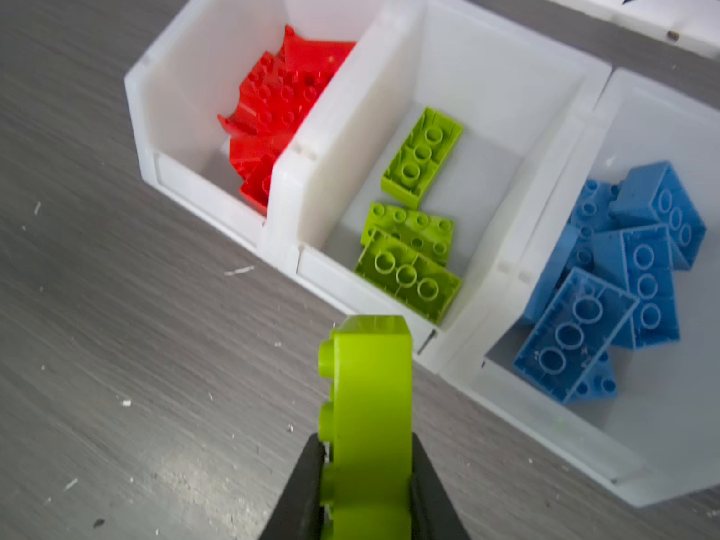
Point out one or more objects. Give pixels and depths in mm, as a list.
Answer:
- lime green lego (370, 376): 75 mm

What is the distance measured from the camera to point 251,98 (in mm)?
244

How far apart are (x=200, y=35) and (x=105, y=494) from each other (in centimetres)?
29.4

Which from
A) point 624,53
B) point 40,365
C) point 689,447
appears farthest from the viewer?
point 624,53

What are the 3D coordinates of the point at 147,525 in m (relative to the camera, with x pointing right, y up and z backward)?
(-0.139, -0.157, -0.203)

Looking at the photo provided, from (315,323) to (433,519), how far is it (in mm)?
172

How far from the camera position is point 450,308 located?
0.192m

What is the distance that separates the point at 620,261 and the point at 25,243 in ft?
1.412

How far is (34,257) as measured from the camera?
25.4cm

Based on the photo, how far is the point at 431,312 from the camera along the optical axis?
0.197 m

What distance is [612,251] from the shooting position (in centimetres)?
17.4

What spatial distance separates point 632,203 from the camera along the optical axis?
181mm

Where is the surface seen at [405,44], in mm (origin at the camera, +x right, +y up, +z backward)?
(28, 127, -186)

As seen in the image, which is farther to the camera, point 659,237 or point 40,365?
point 40,365

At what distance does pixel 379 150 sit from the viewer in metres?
0.239

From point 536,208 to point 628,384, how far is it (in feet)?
0.446

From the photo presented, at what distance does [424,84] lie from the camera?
9.21 inches

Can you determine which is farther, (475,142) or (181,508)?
(475,142)
